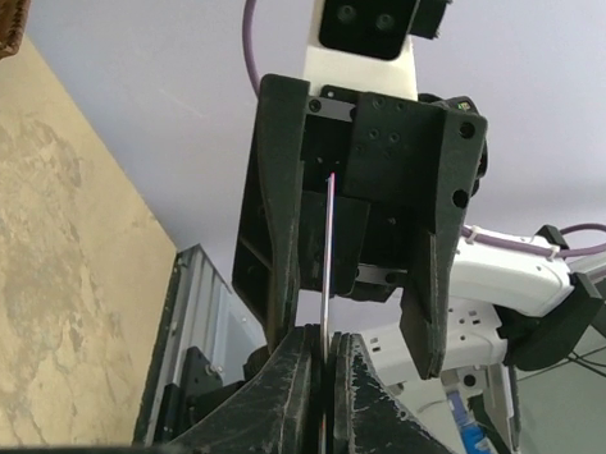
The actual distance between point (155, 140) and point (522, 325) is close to 51.3 cm.
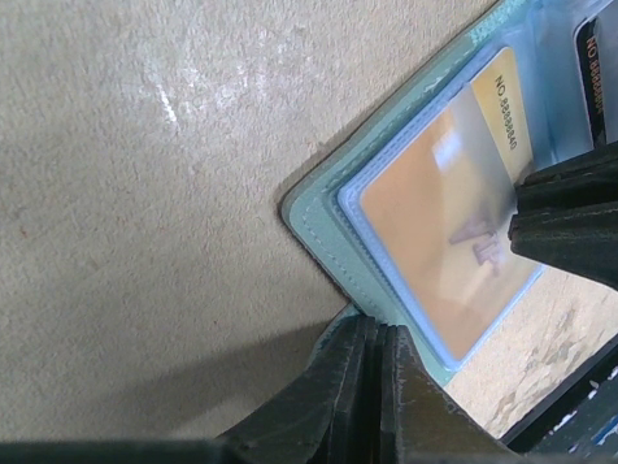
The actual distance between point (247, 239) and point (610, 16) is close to 9.8 cm.
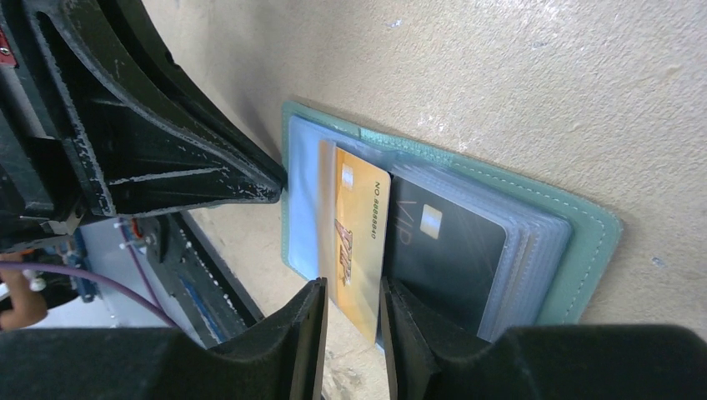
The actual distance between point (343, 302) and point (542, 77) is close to 12.9 cm.
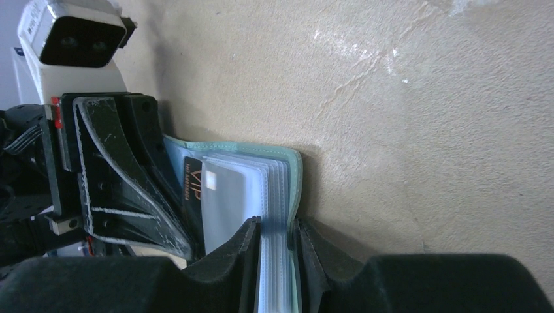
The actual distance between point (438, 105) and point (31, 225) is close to 53.3 cm.
